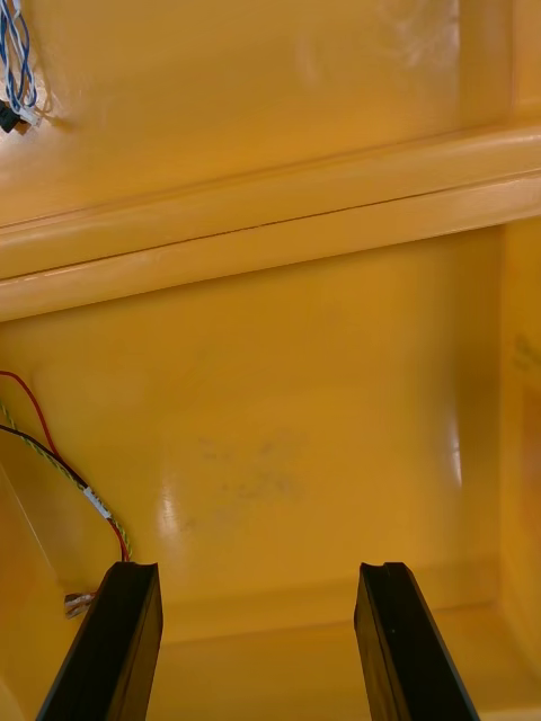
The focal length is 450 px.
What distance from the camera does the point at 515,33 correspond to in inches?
7.51

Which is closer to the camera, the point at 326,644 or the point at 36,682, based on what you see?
the point at 36,682

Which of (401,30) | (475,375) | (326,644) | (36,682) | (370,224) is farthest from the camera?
(326,644)

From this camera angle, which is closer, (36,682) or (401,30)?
(401,30)

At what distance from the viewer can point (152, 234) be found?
15.9 centimetres

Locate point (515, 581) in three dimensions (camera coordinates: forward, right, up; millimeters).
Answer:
(282, 163, -142)

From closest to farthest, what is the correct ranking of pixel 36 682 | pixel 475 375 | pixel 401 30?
pixel 401 30 → pixel 475 375 → pixel 36 682

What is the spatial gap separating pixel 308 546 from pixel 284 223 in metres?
0.220

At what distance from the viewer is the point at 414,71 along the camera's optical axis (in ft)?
0.642

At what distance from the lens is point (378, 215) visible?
0.513ft

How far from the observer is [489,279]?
0.752 ft

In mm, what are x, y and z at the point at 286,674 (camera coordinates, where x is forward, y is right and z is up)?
(298, 18, -213)

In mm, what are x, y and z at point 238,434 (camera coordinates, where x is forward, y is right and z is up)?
(262, -13, -43)

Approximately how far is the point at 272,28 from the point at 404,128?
7.2 centimetres

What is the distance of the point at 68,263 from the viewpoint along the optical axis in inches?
6.40

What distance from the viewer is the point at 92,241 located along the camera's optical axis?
0.524 ft

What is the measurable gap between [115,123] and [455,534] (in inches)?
12.17

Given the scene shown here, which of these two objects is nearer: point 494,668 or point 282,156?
point 282,156

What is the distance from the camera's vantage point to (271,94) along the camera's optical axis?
7.79 inches

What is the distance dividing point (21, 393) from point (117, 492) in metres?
0.083

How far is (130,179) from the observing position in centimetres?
21.0

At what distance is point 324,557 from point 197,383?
0.149 m

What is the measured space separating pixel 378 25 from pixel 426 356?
0.158m
